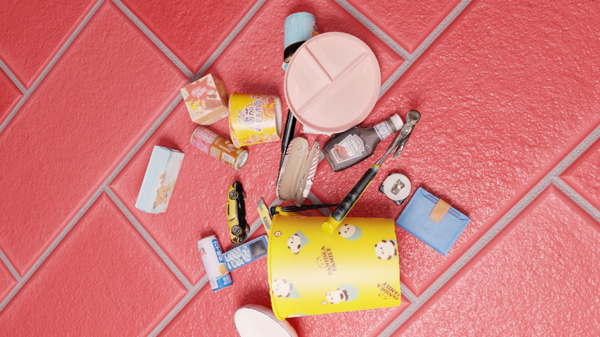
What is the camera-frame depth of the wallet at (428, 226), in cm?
96.2
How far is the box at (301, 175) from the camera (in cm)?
103.3
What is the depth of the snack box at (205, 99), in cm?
110.4
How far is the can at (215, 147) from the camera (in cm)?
109.8
